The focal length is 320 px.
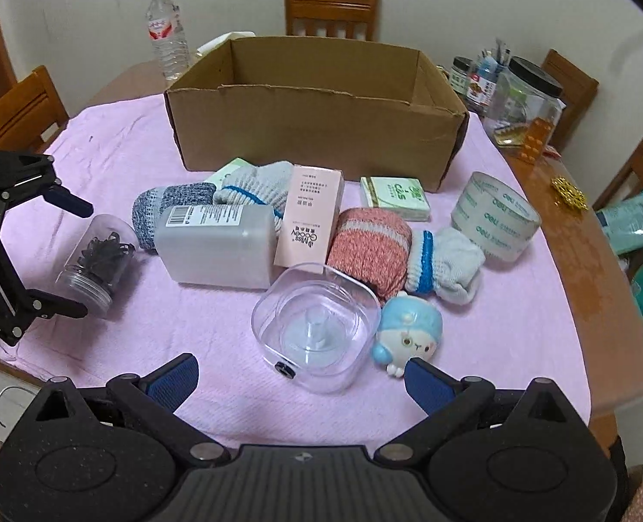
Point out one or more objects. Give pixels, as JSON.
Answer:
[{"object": "pink cloth", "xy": [464, 333]}, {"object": "clear square container", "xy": [316, 328]}]

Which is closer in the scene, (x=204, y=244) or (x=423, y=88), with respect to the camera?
(x=204, y=244)

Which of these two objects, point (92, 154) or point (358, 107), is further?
point (92, 154)

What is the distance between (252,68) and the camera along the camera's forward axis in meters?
0.426

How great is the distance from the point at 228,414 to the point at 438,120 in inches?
10.80

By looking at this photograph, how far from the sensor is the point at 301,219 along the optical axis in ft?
0.794

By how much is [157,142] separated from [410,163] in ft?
1.178

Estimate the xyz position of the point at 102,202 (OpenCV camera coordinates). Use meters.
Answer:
(-0.278, -0.081, 0.339)

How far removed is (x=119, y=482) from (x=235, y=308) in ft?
0.657

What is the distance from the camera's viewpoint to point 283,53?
0.407 metres

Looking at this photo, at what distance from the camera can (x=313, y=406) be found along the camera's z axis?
0.186 m

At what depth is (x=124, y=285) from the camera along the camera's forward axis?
257 millimetres

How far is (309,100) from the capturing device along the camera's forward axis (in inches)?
10.47

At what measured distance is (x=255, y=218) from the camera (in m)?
0.218

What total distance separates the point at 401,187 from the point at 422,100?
0.616 ft

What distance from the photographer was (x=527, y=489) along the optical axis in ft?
0.120

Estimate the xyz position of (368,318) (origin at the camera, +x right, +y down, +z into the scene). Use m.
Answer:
(0.033, 0.040, 0.219)

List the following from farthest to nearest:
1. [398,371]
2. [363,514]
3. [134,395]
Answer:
[398,371] > [134,395] > [363,514]
